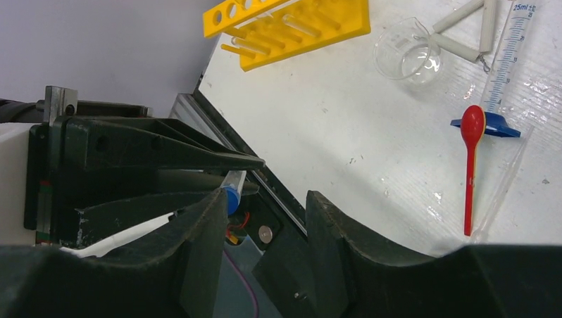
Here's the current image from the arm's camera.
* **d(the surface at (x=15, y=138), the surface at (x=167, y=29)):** 51 centimeters
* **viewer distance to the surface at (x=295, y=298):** 49 centimeters
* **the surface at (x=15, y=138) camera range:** 13 centimeters
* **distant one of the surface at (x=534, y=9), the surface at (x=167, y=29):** the surface at (x=167, y=29)
